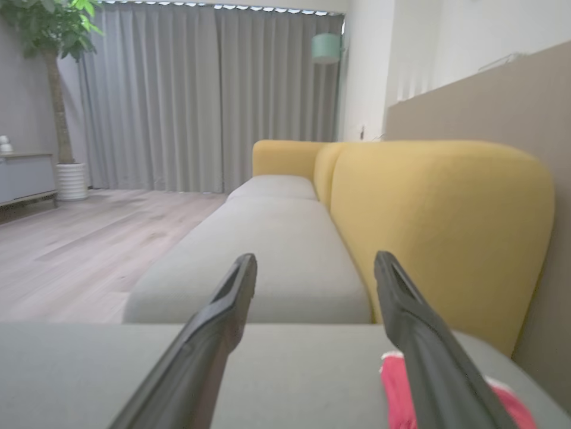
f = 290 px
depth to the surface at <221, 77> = 3.577 meters
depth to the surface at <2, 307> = 1.190 meters
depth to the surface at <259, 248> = 0.842 meters
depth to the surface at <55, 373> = 0.351 meters
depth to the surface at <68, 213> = 2.656 meters
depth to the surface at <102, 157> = 3.762 meters
